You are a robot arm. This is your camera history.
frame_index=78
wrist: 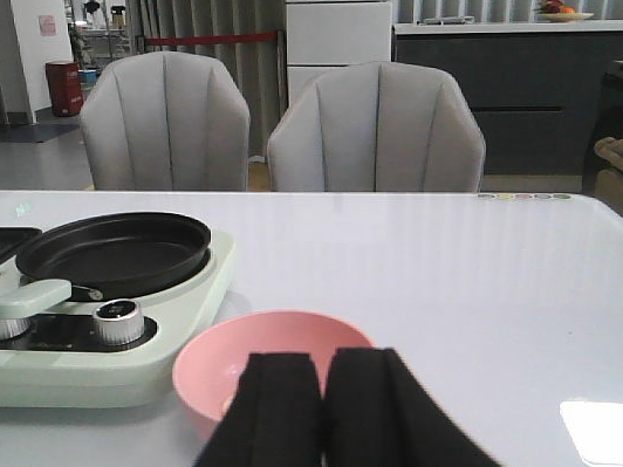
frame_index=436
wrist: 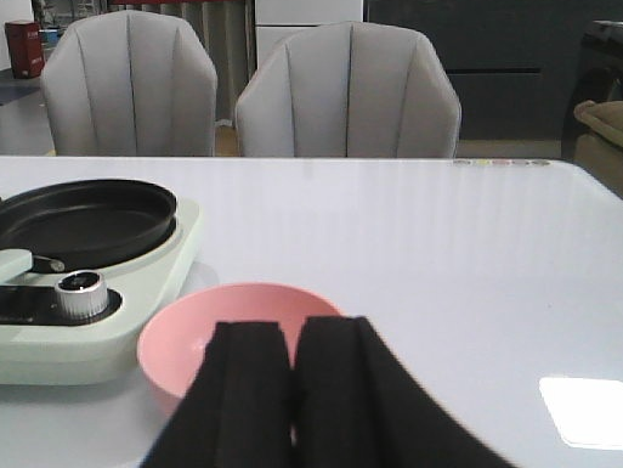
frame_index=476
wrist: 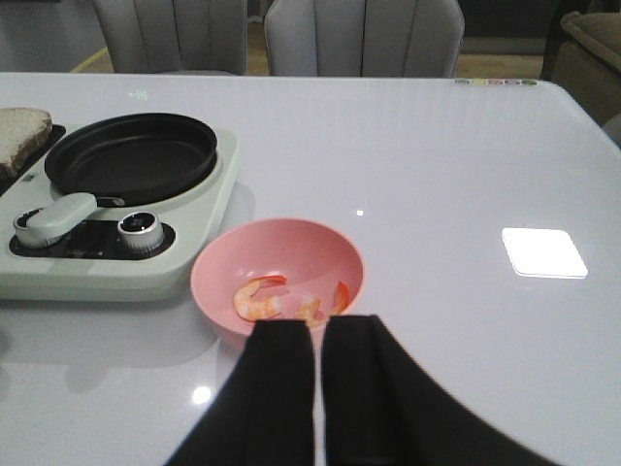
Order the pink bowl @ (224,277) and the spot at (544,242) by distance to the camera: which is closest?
pink bowl @ (224,277)
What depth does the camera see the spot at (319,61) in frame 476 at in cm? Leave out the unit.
125.8
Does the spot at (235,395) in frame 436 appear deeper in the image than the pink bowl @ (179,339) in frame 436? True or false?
False.
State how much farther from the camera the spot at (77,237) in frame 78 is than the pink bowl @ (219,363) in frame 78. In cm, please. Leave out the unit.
16.0
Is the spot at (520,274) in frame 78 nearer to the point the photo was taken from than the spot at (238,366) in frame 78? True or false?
False.
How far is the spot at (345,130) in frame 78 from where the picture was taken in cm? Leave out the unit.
134.0
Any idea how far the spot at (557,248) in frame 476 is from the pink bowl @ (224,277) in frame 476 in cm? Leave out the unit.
32.3
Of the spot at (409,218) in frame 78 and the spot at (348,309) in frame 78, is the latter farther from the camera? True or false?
False.
